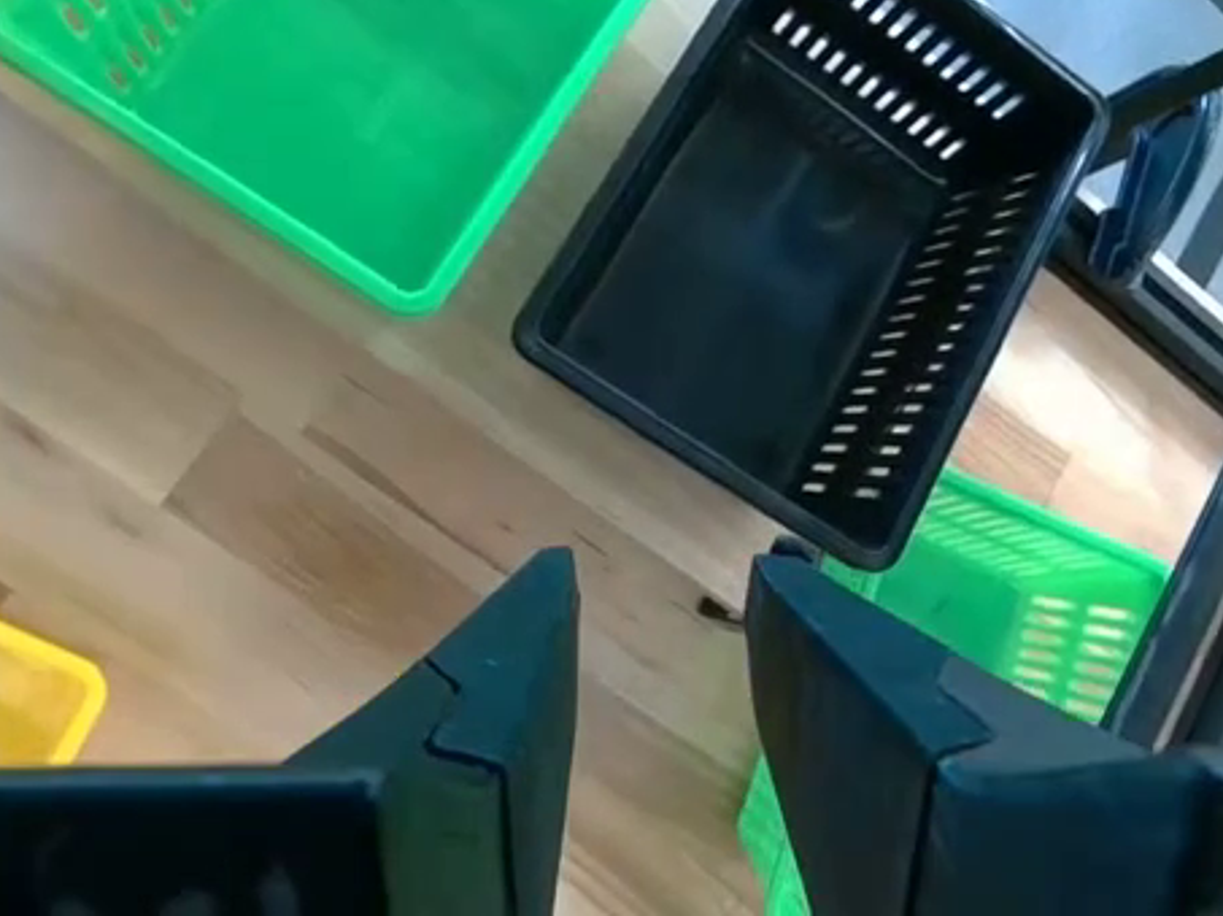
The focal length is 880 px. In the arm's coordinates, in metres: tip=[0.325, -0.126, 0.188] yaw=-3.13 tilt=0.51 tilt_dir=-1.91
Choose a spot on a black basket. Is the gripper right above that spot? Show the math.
Black basket: pixel (813, 295)
Spot straight below the gripper: (503, 551)
Error right in the image ≈ 0.097 m
Error up in the image ≈ 0.084 m
Image right, in the arm's axes = (cos(yaw), sin(yaw)) = (cos(-3.13), sin(-3.13)) = (-1.000, -0.012)
Image up, in the arm's axes = (-sin(yaw), cos(yaw)) = (0.012, -1.000)
Move = error right * image right + error up * image up = 0.097 * (-1.000, -0.012) + 0.084 * (0.012, -1.000) = (-0.096, -0.085) m
New position = tip + move = (0.325, -0.126) + (-0.096, -0.085) = (0.229, -0.211) m
Distance to move = sqrt((-0.096)^2 + (-0.085)^2) = 0.128 m
Lined up (within 0.02 m)? 0.128 >= 0.02, so no
